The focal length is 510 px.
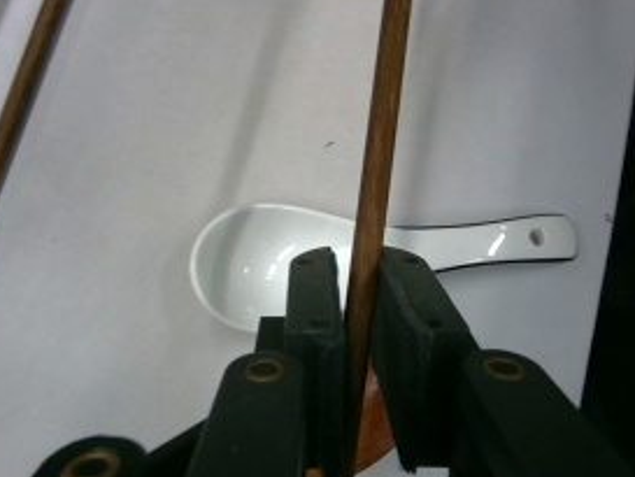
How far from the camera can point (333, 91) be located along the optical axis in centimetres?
19.3

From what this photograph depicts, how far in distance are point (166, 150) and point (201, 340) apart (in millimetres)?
70

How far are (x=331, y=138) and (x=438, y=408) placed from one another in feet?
0.426

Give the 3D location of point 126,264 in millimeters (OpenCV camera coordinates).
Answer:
(-67, 9, 175)

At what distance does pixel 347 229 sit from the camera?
17.0 cm

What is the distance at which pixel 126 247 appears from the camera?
176 millimetres

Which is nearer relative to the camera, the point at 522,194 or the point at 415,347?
the point at 415,347

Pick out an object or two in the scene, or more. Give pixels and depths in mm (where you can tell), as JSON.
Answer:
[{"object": "white ceramic spoon", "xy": [261, 259], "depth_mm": 163}, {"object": "brown wooden chopstick", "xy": [375, 150]}]

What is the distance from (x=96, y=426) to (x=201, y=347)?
4.2 cm

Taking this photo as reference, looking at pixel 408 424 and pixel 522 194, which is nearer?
pixel 408 424

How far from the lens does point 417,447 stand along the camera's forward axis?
7.7 cm

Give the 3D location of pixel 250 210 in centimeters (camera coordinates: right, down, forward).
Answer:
(-2.2, -0.9, 16.4)

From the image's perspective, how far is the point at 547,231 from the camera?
175 mm

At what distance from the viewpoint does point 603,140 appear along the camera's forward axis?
19.5 cm

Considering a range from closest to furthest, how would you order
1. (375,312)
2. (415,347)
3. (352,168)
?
(415,347)
(375,312)
(352,168)

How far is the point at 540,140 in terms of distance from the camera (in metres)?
0.193

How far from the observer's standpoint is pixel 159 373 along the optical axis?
6.61 inches

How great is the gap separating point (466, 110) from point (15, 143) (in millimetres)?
167
